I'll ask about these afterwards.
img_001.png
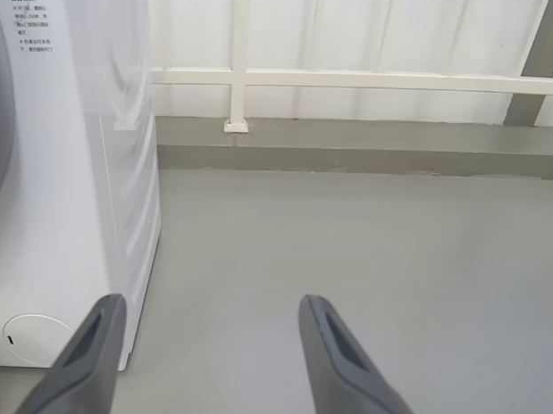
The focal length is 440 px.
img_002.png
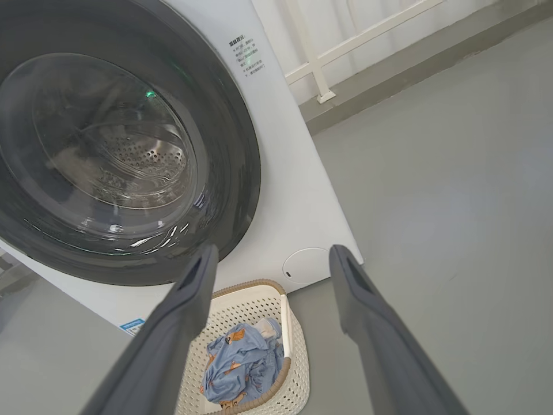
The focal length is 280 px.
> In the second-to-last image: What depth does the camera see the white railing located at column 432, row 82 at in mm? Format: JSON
{"value_mm": 1284}
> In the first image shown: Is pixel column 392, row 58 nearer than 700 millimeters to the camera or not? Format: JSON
{"value": false}
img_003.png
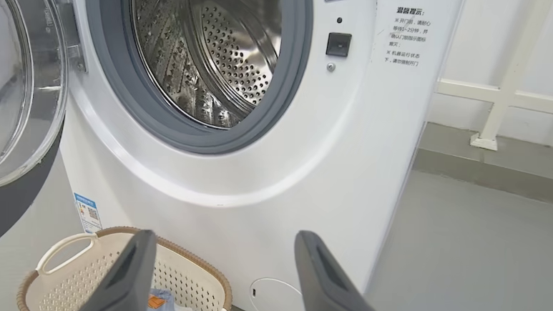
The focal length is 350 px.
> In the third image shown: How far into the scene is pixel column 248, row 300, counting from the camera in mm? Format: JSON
{"value_mm": 572}
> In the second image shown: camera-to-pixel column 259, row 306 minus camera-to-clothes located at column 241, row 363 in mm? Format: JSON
{"value_mm": 105}
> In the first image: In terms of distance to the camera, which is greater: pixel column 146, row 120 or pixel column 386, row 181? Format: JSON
{"value": "pixel column 386, row 181"}
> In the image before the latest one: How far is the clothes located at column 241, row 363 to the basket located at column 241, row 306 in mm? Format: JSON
{"value_mm": 128}
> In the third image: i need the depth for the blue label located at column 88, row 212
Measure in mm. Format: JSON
{"value_mm": 678}
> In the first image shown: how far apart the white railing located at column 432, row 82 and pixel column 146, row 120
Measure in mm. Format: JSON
{"value_mm": 892}
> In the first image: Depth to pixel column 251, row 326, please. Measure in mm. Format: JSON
{"value_mm": 726}
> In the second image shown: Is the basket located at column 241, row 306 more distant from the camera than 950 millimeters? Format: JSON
{"value": false}
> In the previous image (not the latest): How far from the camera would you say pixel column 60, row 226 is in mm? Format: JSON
{"value_mm": 460}
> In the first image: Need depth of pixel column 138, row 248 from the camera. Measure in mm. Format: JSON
{"value_mm": 658}
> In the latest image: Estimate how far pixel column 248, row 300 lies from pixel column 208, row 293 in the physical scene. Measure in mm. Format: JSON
{"value_mm": 77}
